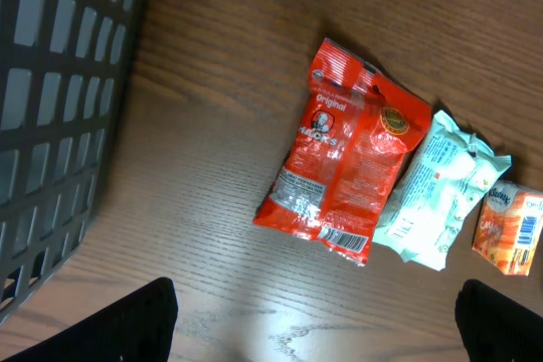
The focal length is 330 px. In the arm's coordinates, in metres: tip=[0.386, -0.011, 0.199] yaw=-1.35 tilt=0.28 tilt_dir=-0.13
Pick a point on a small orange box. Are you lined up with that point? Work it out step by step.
Small orange box: pixel (516, 205)
Spot straight below the gripper: (290, 181)
Offset right in the image ≈ 0.187 m
Offset up in the image ≈ -0.018 m
Image right, in the arm's axes = (cos(yaw), sin(yaw)) = (cos(-1.35), sin(-1.35)) = (0.219, -0.976)
Image up, in the arm's axes = (-sin(yaw), cos(yaw)) = (0.976, 0.219)
Move = offset right · image right + offset up · image up = 0.187 · (0.219, -0.976) + (-0.018) · (0.976, 0.219) = (0.023, -0.186) m
New position = tip + move = (0.386, -0.011) + (0.023, -0.186) = (0.409, -0.197) m
Distance to move = √(0.023² + (-0.186)²) = 0.187 m
Lined up (within 0.02 m)? 0.187 ≥ 0.02, so no
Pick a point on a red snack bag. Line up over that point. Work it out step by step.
Red snack bag: pixel (366, 120)
Spot straight below the gripper: (290, 181)
Offset right in the image ≈ 0.058 m
Offset up in the image ≈ 0.049 m
Image right, in the arm's axes = (cos(yaw), sin(yaw)) = (cos(-1.35), sin(-1.35)) = (0.219, -0.976)
Image up, in the arm's axes = (-sin(yaw), cos(yaw)) = (0.976, 0.219)
Move = offset right · image right + offset up · image up = 0.058 · (0.219, -0.976) + 0.049 · (0.976, 0.219) = (0.061, -0.046) m
New position = tip + move = (0.386, -0.011) + (0.061, -0.046) = (0.447, -0.057) m
Distance to move = √(0.061² + (-0.046)²) = 0.076 m
Lined up to begin with (within 0.02 m)? 0.076 ≥ 0.02, so no
